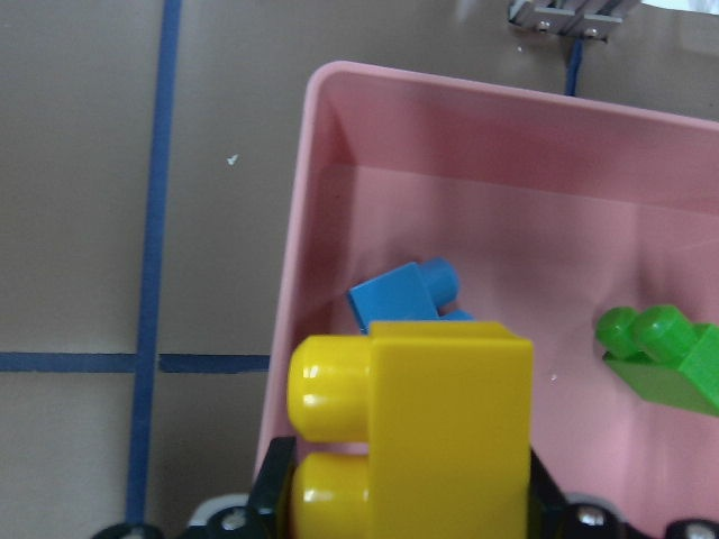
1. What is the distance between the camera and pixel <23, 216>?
Approximately 28.4 cm
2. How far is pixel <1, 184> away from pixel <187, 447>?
Approximately 17.6 cm
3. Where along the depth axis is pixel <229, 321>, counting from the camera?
Approximately 29.3 cm
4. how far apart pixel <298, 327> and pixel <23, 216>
Approximately 16.2 cm
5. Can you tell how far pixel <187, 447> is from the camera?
Approximately 28.4 cm
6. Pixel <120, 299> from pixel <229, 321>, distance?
Approximately 6.0 cm
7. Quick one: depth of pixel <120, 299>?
Approximately 28.6 cm
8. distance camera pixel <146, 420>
Approximately 28.3 cm
